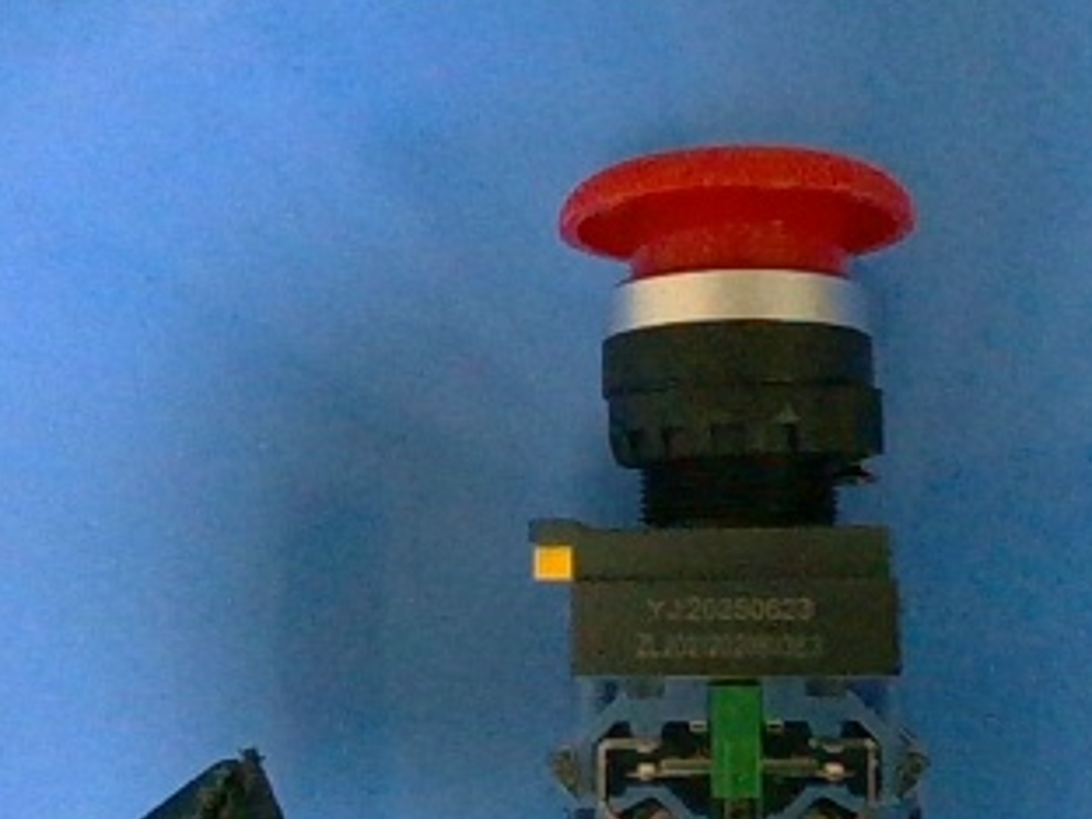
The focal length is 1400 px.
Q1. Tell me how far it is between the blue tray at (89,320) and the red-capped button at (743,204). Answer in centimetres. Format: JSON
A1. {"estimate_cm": 9.1}

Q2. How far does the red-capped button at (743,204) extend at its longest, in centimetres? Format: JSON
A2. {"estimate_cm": 3.4}

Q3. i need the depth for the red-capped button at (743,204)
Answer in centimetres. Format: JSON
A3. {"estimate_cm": 13.3}

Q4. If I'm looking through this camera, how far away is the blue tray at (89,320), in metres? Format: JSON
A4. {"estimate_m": 0.175}

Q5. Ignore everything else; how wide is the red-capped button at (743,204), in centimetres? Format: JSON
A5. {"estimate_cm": 1.1}

